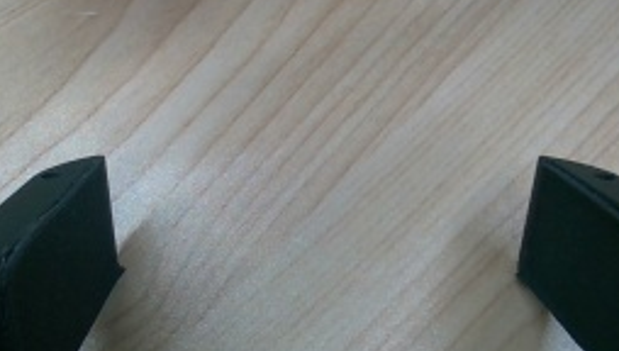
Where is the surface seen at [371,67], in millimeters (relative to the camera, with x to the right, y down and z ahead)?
(14, -26, 127)

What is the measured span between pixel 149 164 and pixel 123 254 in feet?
0.07

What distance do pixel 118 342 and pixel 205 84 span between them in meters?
0.06

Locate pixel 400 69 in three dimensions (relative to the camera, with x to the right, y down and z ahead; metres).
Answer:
(0.021, -0.025, 0.127)

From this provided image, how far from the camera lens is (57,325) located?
0.07 meters

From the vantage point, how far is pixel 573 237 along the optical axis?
0.08 metres

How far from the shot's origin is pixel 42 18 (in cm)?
12.8

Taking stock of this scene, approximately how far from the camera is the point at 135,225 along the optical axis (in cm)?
10.5

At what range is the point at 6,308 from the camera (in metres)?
0.06

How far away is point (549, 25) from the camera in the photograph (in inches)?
5.33

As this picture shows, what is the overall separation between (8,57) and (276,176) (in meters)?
0.07

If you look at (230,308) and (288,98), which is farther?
(288,98)

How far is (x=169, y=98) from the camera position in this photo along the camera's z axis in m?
0.12

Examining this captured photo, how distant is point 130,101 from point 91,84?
0.035 feet

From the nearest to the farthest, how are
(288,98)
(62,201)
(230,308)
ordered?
(62,201) < (230,308) < (288,98)

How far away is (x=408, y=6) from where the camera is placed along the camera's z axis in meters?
0.14

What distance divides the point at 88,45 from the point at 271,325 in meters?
0.08

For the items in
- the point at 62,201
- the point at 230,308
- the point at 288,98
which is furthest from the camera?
the point at 288,98

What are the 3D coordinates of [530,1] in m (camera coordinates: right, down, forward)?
(0.056, -0.044, 0.139)

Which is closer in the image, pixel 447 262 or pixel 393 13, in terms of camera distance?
pixel 447 262

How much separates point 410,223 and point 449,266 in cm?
1.1

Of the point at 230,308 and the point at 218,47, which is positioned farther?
the point at 218,47

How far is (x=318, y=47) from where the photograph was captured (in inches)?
5.06
